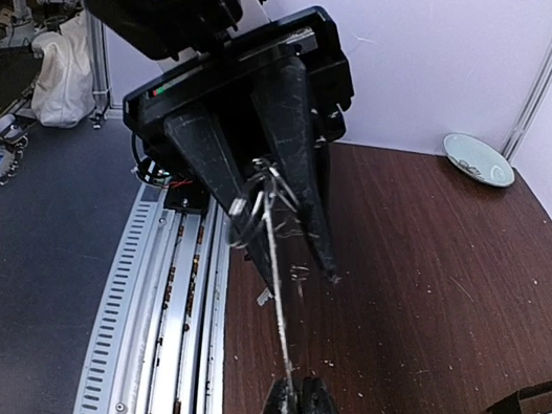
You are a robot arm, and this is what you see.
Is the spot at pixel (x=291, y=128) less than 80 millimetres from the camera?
No.
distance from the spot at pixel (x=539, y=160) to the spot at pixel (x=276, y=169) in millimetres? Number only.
871
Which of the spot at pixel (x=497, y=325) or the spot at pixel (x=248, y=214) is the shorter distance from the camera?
spot at pixel (x=248, y=214)
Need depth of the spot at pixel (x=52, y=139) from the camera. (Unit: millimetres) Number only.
620
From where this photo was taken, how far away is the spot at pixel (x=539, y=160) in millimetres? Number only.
698
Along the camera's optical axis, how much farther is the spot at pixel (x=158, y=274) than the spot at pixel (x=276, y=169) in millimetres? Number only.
322
